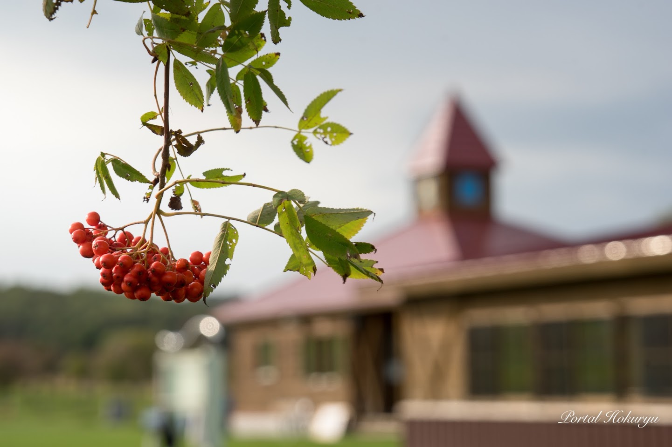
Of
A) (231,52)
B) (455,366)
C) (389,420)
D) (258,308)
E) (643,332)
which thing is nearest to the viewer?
(231,52)

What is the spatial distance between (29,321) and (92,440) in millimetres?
55239

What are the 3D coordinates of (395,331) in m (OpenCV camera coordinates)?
(1.63, 2.96, 26.81)

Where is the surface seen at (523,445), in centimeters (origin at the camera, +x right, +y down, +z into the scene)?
(307, 365, 1617)

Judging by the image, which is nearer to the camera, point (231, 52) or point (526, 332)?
point (231, 52)

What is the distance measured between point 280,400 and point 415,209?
6.93 m

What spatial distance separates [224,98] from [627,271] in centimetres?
1498

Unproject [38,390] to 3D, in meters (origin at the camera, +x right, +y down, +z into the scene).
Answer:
(-17.79, 10.01, 58.91)

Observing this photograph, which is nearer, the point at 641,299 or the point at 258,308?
the point at 641,299

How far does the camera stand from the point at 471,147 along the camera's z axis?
28547 millimetres

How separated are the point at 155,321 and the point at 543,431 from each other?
6531cm

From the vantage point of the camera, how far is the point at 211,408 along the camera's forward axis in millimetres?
15711

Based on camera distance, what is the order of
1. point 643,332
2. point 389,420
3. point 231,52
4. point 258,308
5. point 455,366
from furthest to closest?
point 258,308
point 389,420
point 455,366
point 643,332
point 231,52

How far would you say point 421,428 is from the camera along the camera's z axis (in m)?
18.5

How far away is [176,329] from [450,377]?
56.7 meters

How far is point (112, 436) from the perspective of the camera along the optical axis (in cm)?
2966

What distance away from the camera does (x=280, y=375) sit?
29.2m

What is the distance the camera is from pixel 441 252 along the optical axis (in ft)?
86.6

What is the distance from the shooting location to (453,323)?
2009cm

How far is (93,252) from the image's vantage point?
7.00ft

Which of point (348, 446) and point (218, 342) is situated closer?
point (218, 342)

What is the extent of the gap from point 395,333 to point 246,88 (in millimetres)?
24973

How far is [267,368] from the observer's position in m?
30.0
